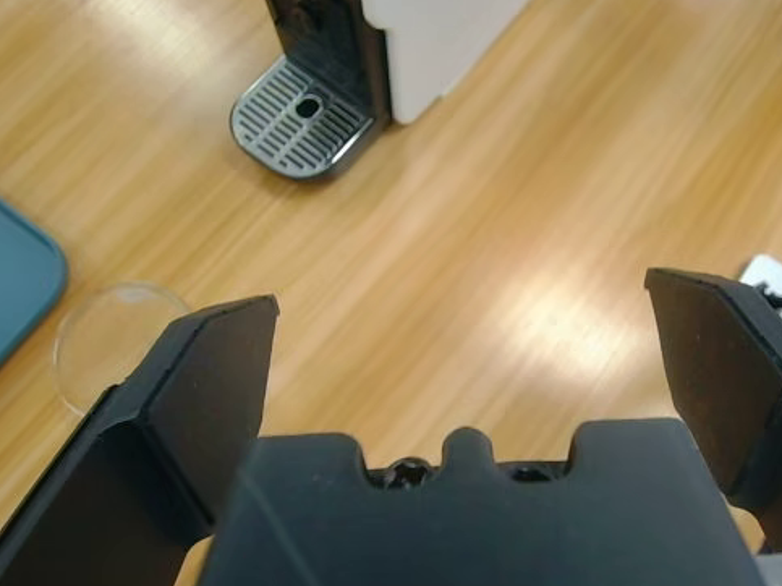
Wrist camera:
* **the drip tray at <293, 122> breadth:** 8.4 centimetres.
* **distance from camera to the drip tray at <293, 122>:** 33.1 centimetres.
